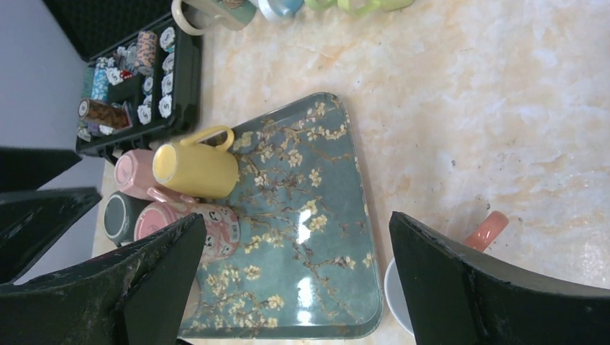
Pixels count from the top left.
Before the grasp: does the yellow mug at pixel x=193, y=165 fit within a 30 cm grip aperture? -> yes
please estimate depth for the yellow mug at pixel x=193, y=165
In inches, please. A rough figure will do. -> The distance between the lens and the yellow mug at pixel x=193, y=165 is 17 in.
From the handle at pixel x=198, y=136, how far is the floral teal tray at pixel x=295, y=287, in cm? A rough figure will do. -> The direct distance between the handle at pixel x=198, y=136 and the floral teal tray at pixel x=295, y=287 works out to 25 cm.
